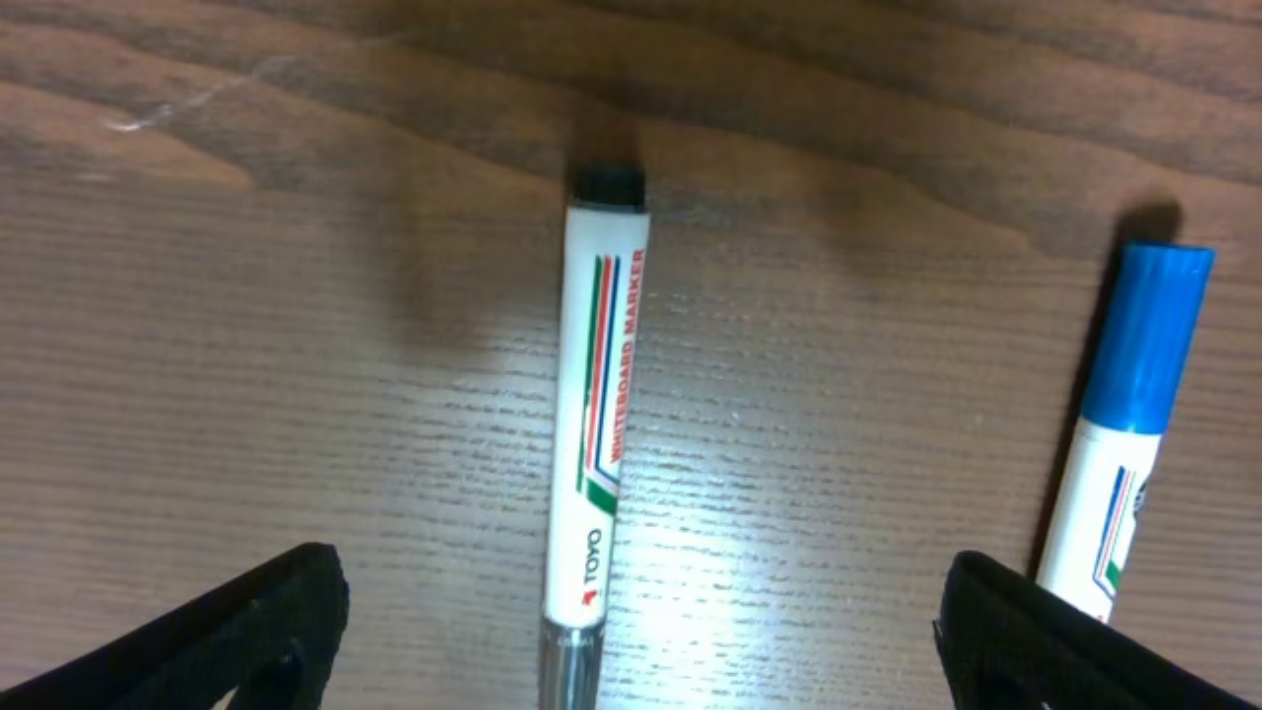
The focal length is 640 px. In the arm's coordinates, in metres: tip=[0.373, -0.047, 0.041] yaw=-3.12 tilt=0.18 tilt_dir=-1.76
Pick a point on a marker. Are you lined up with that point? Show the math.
Marker: pixel (1164, 277)
Spot straight below the gripper: (623, 465)
Offset right in the image ≈ 0.107 m
Offset up in the image ≈ 0.041 m
Image right, in the arm's axes = (cos(yaw), sin(yaw)) = (cos(-3.12), sin(-3.12)) = (-1.000, -0.022)
Image up, in the arm's axes = (-sin(yaw), cos(yaw)) = (0.022, -1.000)
Move = offset right × image right + offset up × image up = 0.107 × (-1.000, -0.022) + 0.041 × (0.022, -1.000) = (-0.106, -0.043) m
Target = tip + move = (0.373, -0.047) + (-0.106, -0.043) = (0.267, -0.090) m
Length of the move = √((-0.106)² + (-0.043)²) = 0.114 m
Lined up (within 0.02 m)? 0.114 ≥ 0.02, so no
